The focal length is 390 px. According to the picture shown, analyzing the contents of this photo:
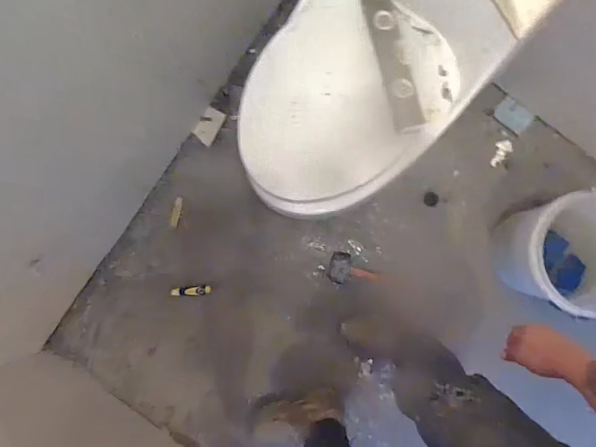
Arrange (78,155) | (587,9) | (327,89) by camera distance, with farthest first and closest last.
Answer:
(587,9), (78,155), (327,89)

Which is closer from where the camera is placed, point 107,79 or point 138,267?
point 107,79

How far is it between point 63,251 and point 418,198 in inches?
41.29

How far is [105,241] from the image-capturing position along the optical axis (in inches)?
47.96

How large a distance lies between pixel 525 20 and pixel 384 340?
0.939 m

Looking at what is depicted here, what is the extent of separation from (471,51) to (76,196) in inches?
39.93

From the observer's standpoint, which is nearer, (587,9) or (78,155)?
(78,155)

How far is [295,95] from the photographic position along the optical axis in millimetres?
774

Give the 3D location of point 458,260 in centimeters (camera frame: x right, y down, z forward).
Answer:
(50.1, 11.5, 120.4)

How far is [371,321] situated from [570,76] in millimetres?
1037

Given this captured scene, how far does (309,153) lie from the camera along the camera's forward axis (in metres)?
0.792

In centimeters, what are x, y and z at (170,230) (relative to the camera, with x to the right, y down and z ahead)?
(-42.4, 2.4, 128.3)

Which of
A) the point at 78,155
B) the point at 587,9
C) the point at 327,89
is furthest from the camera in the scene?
the point at 587,9

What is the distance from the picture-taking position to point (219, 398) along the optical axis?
1306 mm

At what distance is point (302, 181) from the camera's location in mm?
804

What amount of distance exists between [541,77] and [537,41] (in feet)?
0.380

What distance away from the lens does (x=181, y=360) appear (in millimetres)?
1304

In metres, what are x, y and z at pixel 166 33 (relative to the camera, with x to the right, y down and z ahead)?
(-0.411, -0.594, 1.203)

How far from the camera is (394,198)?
3.995 feet

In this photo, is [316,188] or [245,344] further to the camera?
[245,344]

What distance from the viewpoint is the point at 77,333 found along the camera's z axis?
125.3cm

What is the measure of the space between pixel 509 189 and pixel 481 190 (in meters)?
0.095

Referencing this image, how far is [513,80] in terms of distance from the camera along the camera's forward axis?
137.4cm
